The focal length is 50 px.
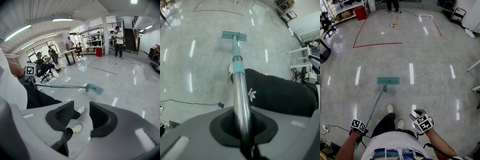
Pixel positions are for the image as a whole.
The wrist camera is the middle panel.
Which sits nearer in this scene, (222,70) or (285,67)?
(222,70)

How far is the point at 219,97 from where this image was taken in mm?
758

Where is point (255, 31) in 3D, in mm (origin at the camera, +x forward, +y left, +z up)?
(893, -324, 1016)

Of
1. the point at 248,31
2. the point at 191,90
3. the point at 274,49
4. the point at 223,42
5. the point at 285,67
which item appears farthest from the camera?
the point at 285,67

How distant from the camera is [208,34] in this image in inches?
24.70

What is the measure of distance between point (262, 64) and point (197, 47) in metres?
1.135

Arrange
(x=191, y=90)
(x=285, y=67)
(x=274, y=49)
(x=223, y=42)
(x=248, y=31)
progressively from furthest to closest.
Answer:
(x=285, y=67) > (x=274, y=49) > (x=248, y=31) > (x=223, y=42) > (x=191, y=90)

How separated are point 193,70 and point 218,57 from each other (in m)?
0.402

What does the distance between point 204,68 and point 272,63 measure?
1.291m

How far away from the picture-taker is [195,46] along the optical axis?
587 millimetres

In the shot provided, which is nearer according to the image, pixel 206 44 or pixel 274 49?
pixel 206 44

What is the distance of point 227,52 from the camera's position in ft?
2.485

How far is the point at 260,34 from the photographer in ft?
3.067

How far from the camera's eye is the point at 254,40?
0.895 m

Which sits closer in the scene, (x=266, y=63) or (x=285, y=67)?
(x=266, y=63)

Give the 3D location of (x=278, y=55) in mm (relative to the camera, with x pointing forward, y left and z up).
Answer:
(1135, -962, 622)

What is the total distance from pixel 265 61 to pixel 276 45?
697 mm

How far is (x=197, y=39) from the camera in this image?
0.578 meters

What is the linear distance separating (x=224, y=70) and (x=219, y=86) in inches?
10.12

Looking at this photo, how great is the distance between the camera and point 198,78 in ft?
2.111

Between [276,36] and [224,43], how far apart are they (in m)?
1.538

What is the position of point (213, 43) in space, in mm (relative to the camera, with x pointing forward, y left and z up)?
(674, 398, 552)

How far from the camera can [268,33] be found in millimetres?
1017
